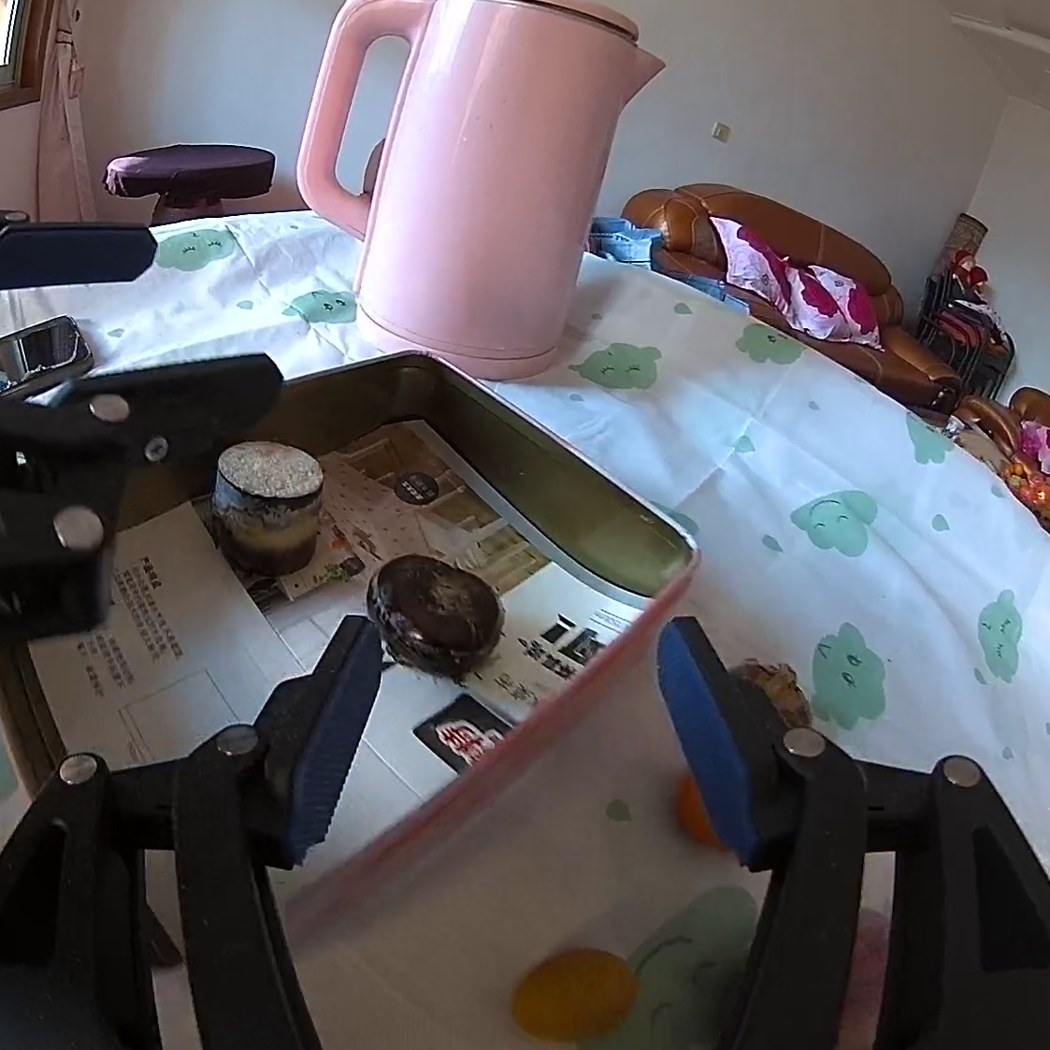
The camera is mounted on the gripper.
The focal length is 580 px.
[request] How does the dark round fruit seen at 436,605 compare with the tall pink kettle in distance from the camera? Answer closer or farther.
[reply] closer
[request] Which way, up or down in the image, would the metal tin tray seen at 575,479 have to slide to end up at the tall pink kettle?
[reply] up
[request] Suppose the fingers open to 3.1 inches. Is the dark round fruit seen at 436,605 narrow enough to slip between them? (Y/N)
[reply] Y
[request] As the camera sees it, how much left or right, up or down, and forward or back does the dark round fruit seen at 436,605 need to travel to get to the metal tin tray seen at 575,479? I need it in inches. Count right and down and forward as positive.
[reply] [+1.8, -1.4, +2.1]
